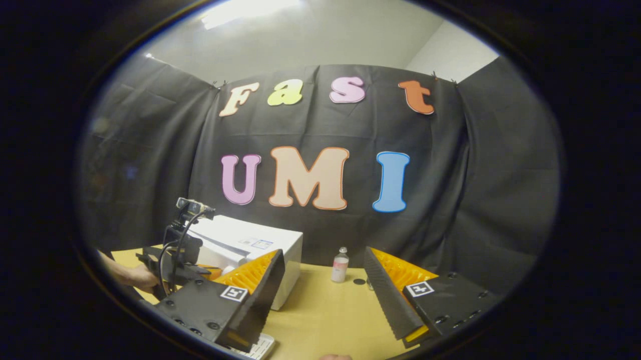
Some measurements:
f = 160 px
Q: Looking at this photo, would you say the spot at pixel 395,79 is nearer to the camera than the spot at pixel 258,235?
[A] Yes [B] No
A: B
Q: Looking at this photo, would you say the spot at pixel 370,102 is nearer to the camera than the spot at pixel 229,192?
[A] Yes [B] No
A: A
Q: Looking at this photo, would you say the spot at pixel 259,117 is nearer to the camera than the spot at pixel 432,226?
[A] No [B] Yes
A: A
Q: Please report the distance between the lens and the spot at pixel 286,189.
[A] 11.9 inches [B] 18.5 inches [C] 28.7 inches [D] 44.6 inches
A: C
